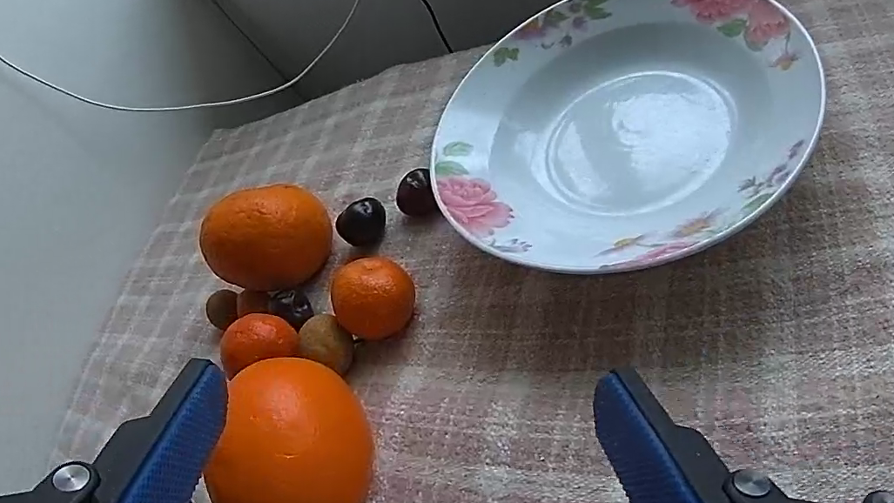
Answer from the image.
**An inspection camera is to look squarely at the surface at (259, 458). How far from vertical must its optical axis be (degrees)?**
Roughly 31 deg.

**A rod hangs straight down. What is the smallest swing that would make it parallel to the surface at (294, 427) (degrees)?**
Roughly 46 deg.

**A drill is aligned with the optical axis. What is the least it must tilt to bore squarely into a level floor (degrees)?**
Roughly 47 deg.

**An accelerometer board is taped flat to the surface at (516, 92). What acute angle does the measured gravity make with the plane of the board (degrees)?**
Roughly 55 deg.

